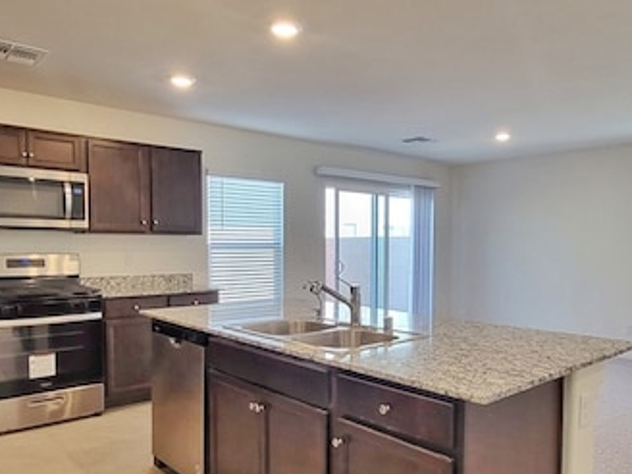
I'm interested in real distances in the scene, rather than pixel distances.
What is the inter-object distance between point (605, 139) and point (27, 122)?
5.47 metres

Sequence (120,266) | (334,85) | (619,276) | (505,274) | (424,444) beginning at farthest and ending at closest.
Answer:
(505,274), (619,276), (120,266), (334,85), (424,444)

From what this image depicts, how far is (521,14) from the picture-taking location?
269cm

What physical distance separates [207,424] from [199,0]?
2.02 m

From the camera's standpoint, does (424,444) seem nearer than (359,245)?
Yes

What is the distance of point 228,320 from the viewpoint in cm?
277

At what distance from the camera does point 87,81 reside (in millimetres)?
3889

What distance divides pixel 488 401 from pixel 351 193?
17.1 feet

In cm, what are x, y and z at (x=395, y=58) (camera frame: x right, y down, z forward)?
(48, -105, 333)

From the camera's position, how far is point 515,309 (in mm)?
7084

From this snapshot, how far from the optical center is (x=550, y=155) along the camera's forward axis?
6742 millimetres

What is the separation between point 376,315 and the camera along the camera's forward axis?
9.34ft

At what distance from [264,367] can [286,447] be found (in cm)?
34

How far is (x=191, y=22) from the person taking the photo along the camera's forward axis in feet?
9.31

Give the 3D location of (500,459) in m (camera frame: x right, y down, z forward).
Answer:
(0.58, 0.70, 1.65)

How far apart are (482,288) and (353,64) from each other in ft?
15.9

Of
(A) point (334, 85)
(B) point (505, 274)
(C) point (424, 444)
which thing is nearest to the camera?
(C) point (424, 444)

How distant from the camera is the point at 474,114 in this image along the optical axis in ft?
15.5

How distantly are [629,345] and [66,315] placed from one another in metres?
3.52

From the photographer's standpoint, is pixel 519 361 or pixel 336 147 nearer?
pixel 519 361

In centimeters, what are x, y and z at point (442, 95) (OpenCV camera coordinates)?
(94, -104, 412)

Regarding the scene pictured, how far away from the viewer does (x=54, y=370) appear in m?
3.87

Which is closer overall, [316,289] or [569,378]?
[569,378]
